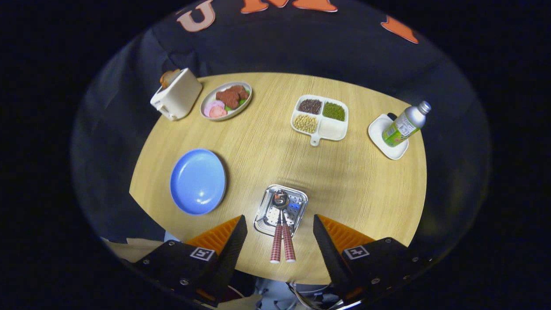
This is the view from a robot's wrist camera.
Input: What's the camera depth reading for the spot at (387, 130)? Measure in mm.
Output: 287
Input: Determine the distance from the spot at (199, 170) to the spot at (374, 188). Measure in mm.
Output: 465
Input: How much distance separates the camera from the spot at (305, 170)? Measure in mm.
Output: 327
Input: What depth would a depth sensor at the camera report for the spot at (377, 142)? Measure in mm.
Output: 315
